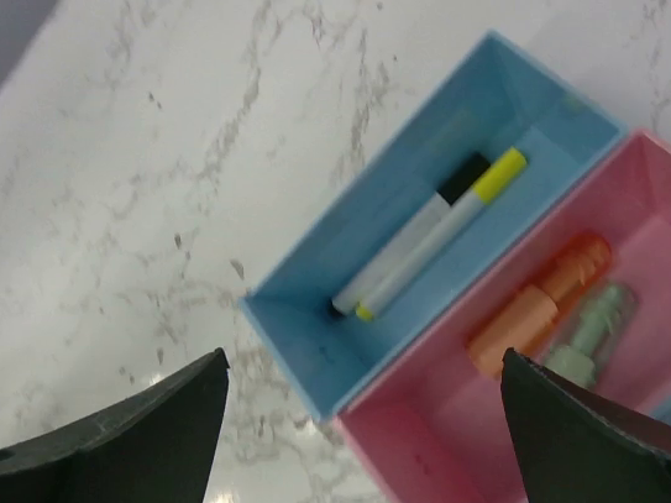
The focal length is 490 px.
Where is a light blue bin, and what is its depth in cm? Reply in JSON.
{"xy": [499, 101], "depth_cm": 24.1}
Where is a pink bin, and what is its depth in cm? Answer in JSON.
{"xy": [425, 429], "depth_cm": 25.9}
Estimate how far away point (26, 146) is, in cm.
44.5
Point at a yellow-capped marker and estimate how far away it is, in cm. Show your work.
Pixel: (510, 163)
Endpoints: (362, 318), (520, 153)
Size in the image = sqrt((520 - 362)^2 + (318 - 153)^2) = 228 px
True size ≈ 12.2 cm
Depth = focal length * true size / size in the image = 490 * 12.2 / 228 = 26.2 cm
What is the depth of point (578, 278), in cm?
22.8
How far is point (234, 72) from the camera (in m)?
0.35
